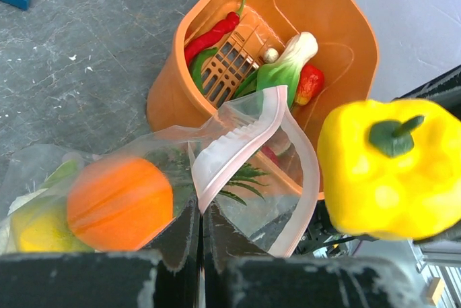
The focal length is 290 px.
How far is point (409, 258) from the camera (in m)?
0.707
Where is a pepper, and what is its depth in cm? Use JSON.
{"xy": [394, 149], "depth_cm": 13.6}
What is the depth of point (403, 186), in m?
0.137
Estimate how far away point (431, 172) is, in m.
0.133
